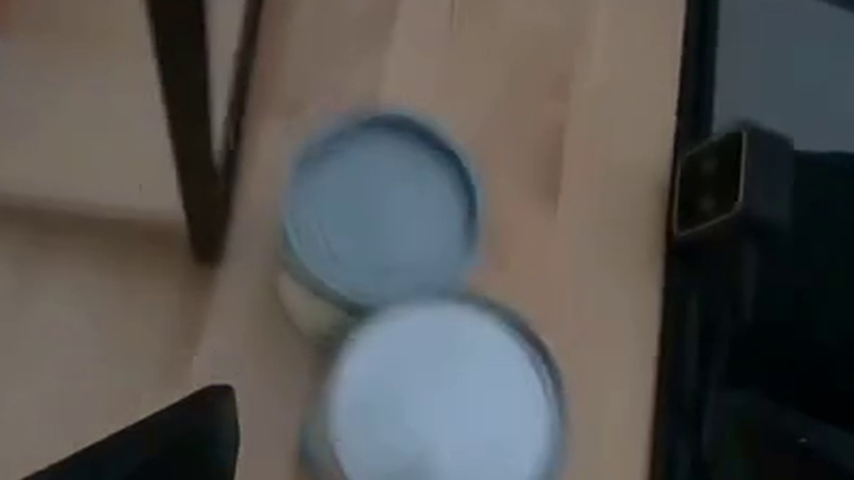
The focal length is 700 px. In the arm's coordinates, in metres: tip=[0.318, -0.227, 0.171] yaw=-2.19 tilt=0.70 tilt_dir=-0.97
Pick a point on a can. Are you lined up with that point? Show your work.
Can: pixel (432, 431)
Where the gripper would land if lowered straight down: (374, 462)
Gap right in the image ≈ 0.016 m
Gap up in the image ≈ 0.009 m
Image right, in the arm's axes = (cos(yaw), sin(yaw)) = (cos(-2.19), sin(-2.19)) = (-0.580, -0.814)
Image up, in the arm's axes = (-sin(yaw), cos(yaw)) = (0.814, -0.580)
Move = gap right × image right + gap up × image up = 0.016 × (-0.580, -0.814) + 0.009 × (0.814, -0.580) = (-0.002, -0.018) m
Target = tip + move = (0.318, -0.227) + (-0.002, -0.018) = (0.316, -0.245) m
Distance to move = √((-0.002)² + (-0.018)²) = 0.018 m
Lined up (within 0.02 m)? 0.018 < 0.02, so yes
